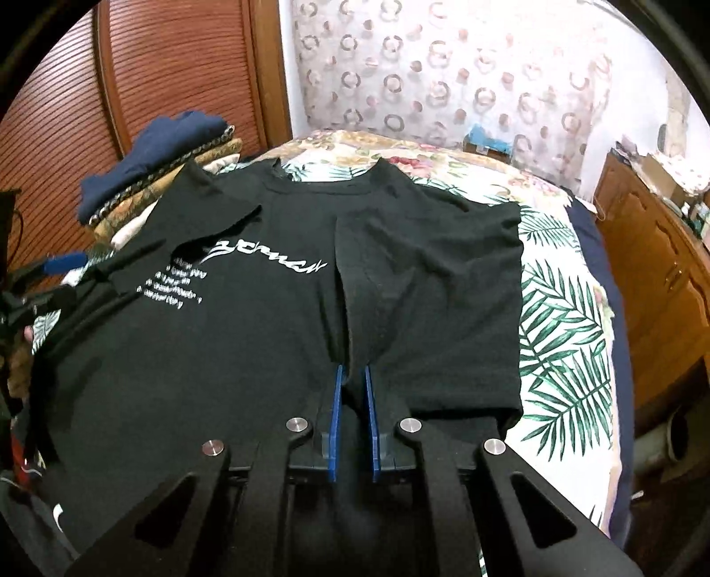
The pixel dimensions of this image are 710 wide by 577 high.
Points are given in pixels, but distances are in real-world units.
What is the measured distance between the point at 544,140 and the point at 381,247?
5.934 feet

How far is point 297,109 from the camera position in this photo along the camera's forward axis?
1.794m

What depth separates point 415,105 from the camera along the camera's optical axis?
147.7 cm

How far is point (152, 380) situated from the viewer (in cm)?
15.9

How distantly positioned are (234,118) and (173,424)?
1.233 metres

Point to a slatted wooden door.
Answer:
(178, 76)

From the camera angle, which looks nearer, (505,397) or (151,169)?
(505,397)

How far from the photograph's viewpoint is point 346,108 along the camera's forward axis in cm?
166.6

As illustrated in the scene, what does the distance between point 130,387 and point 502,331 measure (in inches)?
10.92

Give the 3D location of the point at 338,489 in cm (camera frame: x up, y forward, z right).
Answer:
(-9.1, 11.4, -0.9)

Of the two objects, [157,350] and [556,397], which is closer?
[556,397]

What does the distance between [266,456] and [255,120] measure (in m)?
1.387

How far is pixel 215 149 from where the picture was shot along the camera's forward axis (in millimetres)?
351

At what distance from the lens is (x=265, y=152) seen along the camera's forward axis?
1.121m

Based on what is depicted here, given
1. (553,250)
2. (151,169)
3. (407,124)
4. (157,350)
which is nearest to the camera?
(157,350)

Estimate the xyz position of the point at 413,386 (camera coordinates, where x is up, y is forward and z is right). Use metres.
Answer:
(-0.047, 0.148, 0.032)

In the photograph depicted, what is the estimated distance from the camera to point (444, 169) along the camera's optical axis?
961 millimetres

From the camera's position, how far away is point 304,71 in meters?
1.513

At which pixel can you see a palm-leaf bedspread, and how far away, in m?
(564, 311), 0.179 m
